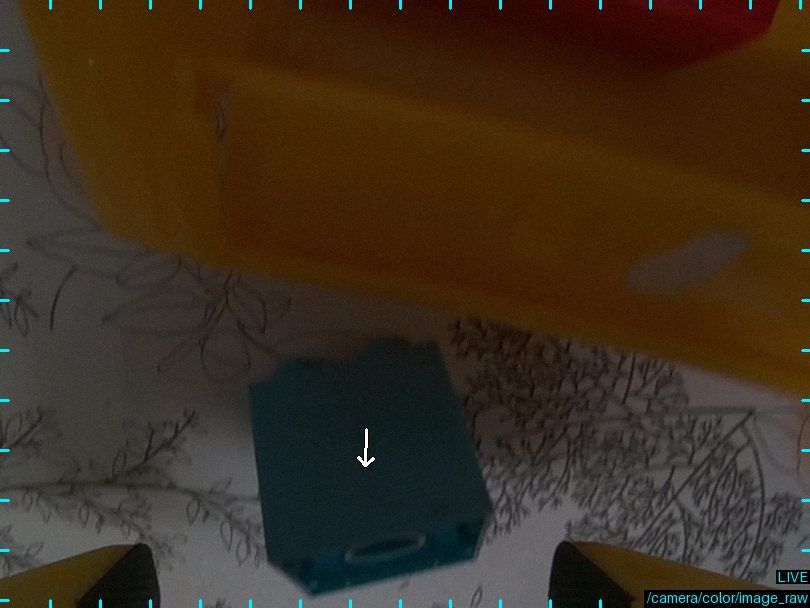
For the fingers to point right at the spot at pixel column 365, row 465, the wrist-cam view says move up.
